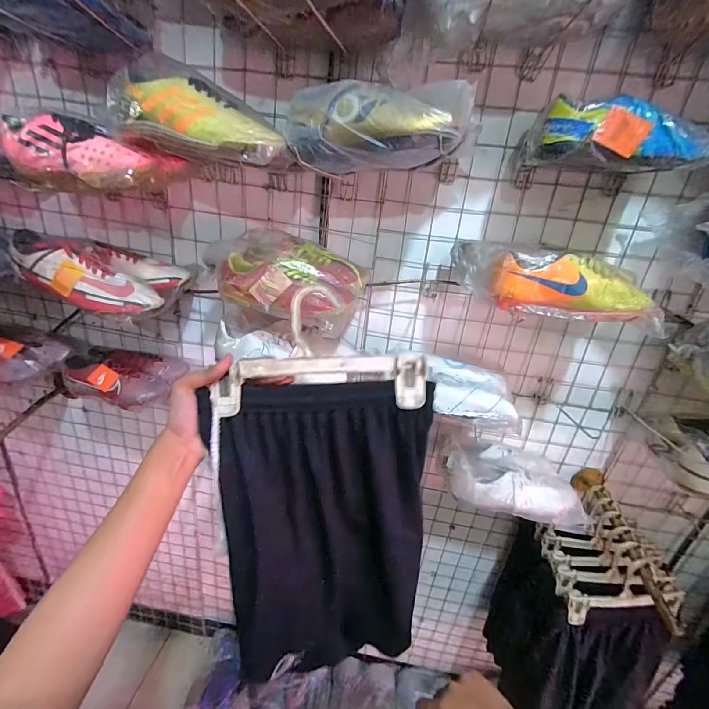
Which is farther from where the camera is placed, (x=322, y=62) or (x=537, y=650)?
(x=537, y=650)

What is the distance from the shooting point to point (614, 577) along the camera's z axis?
2.210 ft

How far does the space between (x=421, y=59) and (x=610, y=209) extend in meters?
0.401

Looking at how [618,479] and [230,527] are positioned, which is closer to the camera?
[230,527]

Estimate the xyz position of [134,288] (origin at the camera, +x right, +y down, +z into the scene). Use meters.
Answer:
(-0.398, -0.121, 0.611)

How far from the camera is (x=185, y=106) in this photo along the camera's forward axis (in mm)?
451

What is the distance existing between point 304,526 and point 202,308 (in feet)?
1.845

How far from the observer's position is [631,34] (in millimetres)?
487

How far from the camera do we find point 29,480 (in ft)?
3.567

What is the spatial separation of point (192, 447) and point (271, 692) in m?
1.179

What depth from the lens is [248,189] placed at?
65.2 cm

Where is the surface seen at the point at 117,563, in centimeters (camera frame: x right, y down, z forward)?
(-21.5, 18.9, 30.5)

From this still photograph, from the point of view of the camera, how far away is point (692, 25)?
428 mm

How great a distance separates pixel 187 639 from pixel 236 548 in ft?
4.074

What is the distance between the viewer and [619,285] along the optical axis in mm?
487

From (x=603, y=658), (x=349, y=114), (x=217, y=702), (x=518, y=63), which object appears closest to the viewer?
(x=349, y=114)

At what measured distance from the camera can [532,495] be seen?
0.637 metres

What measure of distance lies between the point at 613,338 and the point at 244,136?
0.738 meters

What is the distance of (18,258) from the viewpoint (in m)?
0.588

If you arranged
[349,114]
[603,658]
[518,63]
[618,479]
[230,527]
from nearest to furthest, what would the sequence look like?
[230,527]
[349,114]
[518,63]
[603,658]
[618,479]

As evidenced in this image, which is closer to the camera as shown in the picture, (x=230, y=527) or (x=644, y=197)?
(x=230, y=527)

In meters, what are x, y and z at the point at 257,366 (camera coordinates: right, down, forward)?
(-0.109, 0.013, 0.378)

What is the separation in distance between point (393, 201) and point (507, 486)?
0.578m
